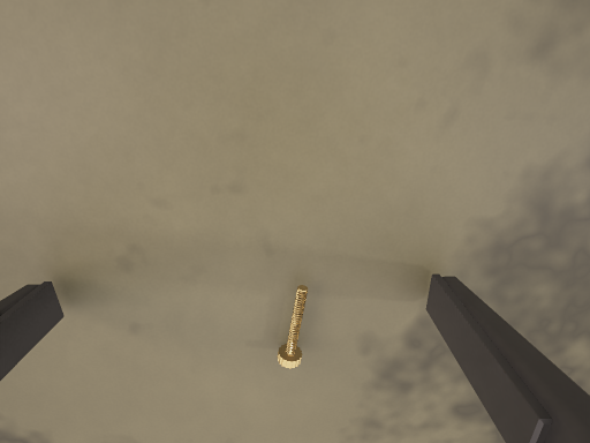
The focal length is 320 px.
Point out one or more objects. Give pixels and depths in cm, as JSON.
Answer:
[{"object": "bolt", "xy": [289, 351], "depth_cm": 9.4}]

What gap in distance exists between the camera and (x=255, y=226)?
0.276 ft

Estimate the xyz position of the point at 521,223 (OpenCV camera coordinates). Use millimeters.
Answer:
(59, 0, 84)

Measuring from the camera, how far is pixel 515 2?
6.6 centimetres

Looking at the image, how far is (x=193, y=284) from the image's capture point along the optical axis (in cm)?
9.1

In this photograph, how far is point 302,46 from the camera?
0.225 feet

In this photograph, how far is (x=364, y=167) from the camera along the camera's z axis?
3.09 inches

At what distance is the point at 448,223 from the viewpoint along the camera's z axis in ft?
0.276

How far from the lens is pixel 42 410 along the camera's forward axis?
4.29 inches

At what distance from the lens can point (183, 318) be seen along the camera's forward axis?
95 mm
